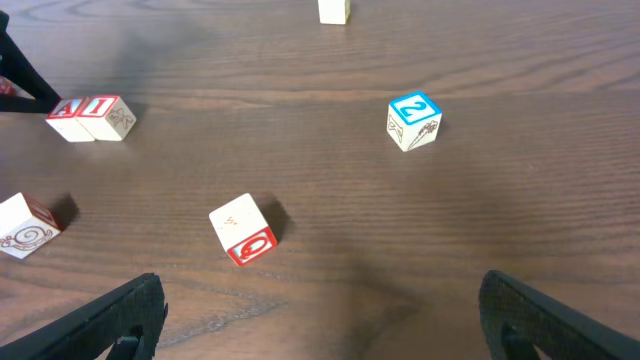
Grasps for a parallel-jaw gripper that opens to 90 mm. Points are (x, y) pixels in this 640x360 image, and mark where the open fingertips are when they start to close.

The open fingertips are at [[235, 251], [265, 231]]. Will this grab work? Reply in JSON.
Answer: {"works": false, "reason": "too_narrow"}

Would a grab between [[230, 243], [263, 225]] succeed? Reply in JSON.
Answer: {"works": false, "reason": "too_narrow"}

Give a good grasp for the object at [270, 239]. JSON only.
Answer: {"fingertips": [[212, 255], [280, 215]]}

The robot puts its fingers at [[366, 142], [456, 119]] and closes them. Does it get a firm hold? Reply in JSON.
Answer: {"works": true}

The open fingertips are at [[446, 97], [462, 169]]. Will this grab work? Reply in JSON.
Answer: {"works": false, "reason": "slips"}

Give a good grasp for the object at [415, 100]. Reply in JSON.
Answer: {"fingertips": [[383, 108], [442, 153]]}

